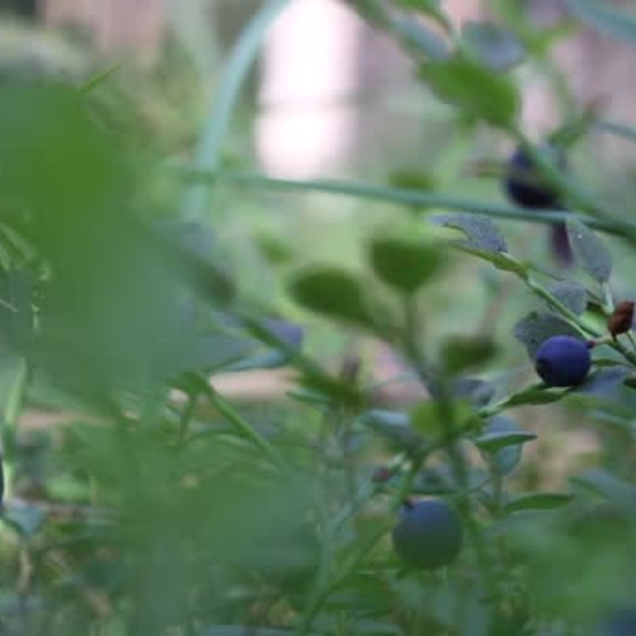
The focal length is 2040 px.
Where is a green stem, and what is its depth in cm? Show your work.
Pixel: (244, 428)
Edges: (198, 378), (291, 473)
Size in the image = sqrt((291 - 198)^2 + (473 - 378)^2) = 133 px
True size: about 1.8 cm
Depth = focal length * true size / size in the image = 2040 * 1.8 / 133 = 27.6 cm
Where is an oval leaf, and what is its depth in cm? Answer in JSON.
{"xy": [333, 296], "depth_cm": 20.0}
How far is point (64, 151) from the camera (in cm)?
17.7
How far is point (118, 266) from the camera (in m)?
0.179
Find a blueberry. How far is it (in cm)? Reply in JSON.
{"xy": [426, 534], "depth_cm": 24.3}
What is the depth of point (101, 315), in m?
0.181
